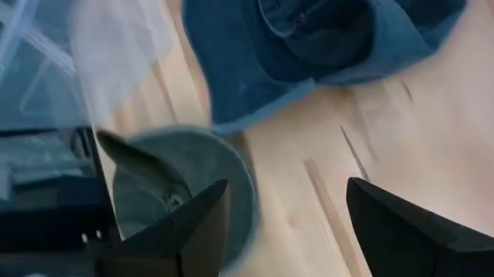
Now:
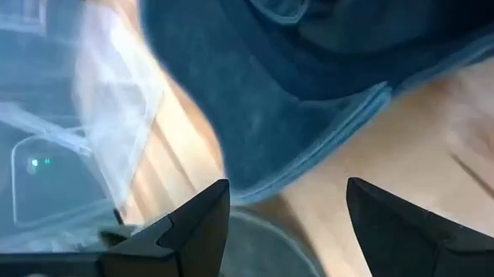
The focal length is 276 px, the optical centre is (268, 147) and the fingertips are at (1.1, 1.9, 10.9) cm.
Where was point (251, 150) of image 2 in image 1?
[234, 104]
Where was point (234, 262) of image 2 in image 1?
[198, 170]
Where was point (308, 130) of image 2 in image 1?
[272, 96]
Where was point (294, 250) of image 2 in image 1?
[242, 166]
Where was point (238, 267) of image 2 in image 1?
[201, 173]
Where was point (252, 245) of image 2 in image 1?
[217, 159]
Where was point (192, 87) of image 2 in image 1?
[203, 54]
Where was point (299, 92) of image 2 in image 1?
[272, 74]
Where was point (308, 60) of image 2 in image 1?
[285, 55]
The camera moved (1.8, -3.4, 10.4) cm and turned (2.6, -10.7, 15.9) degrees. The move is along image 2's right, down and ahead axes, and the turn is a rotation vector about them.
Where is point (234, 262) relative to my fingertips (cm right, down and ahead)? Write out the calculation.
Same point in image 1: (198, 170)
Lens distortion: small
With the camera's turn undone = (198, 170) rotated by (-2.6, 10.7, -15.9) degrees = (260, 193)
Disparity in y = 193 − 262 = -69 px
Pixels from centre = 193 − 147 = 46 px
Depth = (focal length × move down − pixels from centre × move ahead) ÷ disparity = (276 × (-3.4) − 46 × 10.4) ÷ (-69) = (-938.4 − 478.4) ÷ (-69) = -1416.8 ÷ (-69) = 20.5 cm
Right of the camera = (x − centre x) × depth ÷ focal length = (234 − 268) × 20.5 ÷ 276 = -2.5 cm
Down from the camera = (y − centre y) × depth ÷ focal length = (262 − 147) × 20.5 ÷ 276 = 8.5 cm
From the fingertips = (right, down, depth) − fingertips = (-2.5, 8.5, 20.5) − (1.1, 1.9, 10.9) = (-3.6, 6.6, 9.6) cm
Between the fingers? no
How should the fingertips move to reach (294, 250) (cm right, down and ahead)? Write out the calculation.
Same point in image 1: (242, 166)
Lens distortion: small
With the camera's turn undone = (242, 166) rotated by (-2.6, 10.7, -15.9) degrees = (301, 178)
Disparity in y = 178 − 250 = -72 px
Pixels from centre = 178 − 147 = 31 px
Depth = (focal length × move down − pixels from centre × move ahead) ÷ disparity = (276 × (-3.4) − 31 × 10.4) ÷ (-72) = (-938.4 − 322.4) ÷ (-72) = -1260.8 ÷ (-72) = 17.5 cm
Right of the camera = (x − centre x) × depth ÷ focal length = (294 − 268) × 17.5 ÷ 276 = 1.6 cm
Down from the camera = (y − centre y) × depth ÷ focal length = (250 − 147) × 17.5 ÷ 276 = 6.5 cm
From the fingertips = (right, down, depth) − fingertips = (1.6, 6.5, 17.5) − (1.1, 1.9, 10.9) = (0.5, 4.6, 6.6) cm
Between the fingers? no
